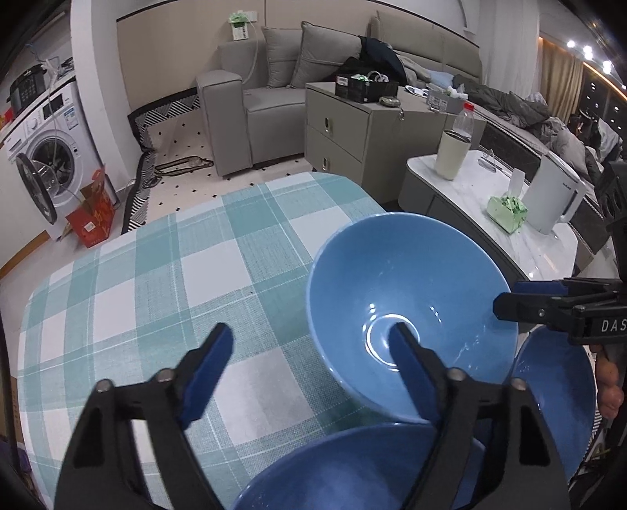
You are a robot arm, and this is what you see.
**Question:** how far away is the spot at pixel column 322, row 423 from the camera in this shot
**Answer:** 16.9 cm.

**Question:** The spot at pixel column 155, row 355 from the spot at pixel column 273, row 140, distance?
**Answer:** 115.3 cm.

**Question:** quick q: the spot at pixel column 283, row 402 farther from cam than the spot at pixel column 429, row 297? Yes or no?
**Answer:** No.

